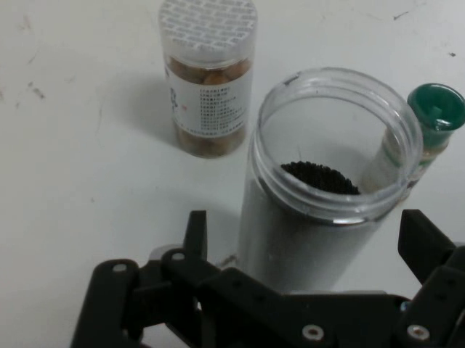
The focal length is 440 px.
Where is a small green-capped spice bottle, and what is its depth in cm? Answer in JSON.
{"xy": [438, 105], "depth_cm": 27.4}
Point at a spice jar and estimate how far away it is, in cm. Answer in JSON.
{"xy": [207, 34], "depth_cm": 27.6}
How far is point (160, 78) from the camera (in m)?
0.413
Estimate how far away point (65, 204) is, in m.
0.342
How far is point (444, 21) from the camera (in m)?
0.469
